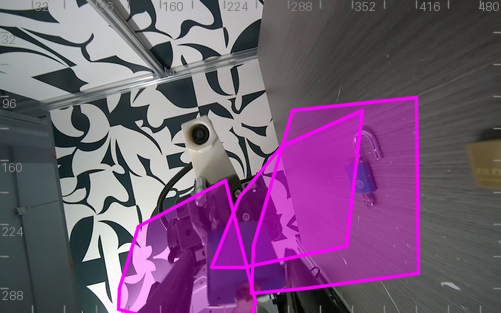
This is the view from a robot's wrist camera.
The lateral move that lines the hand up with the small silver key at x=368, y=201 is 16.7 cm to the right.
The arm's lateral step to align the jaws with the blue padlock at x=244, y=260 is 0.3 cm to the right.
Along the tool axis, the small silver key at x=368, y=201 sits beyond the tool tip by 11.3 cm.
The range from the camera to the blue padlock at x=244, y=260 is 8.5 cm.
